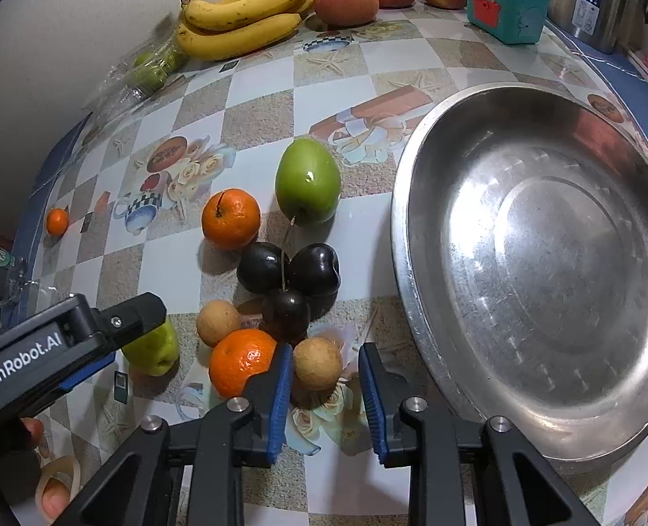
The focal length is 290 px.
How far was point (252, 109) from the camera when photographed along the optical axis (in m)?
0.217

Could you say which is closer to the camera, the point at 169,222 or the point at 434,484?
the point at 434,484

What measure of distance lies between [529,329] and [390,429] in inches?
4.21

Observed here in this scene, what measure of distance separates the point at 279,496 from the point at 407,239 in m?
0.155

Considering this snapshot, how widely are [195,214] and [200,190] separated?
0.021m

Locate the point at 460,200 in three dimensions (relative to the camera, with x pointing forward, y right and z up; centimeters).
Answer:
(14.9, 7.9, 3.7)

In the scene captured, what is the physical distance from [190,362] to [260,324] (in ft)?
0.183

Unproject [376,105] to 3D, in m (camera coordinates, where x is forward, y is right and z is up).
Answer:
(0.188, 0.039, 0.118)

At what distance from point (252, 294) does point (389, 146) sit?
128mm

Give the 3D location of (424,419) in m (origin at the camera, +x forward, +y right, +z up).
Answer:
(0.066, 0.028, -0.043)

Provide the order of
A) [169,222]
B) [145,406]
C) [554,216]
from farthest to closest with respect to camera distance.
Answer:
[169,222], [145,406], [554,216]

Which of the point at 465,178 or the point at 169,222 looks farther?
the point at 169,222

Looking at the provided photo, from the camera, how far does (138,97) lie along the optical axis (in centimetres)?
31.4

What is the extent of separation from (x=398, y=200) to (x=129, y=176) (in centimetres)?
27.4

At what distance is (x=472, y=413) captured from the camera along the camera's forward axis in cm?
8.9

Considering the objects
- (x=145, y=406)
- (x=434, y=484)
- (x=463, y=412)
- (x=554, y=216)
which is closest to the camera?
(x=434, y=484)

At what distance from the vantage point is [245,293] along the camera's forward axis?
0.543ft

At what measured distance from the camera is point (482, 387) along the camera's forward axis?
0.109 metres

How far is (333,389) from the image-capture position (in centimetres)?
13.5

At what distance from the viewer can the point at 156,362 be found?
0.137m

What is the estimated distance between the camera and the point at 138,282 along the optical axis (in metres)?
0.191

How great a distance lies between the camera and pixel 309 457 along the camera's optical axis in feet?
0.413

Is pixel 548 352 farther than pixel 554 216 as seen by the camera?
No
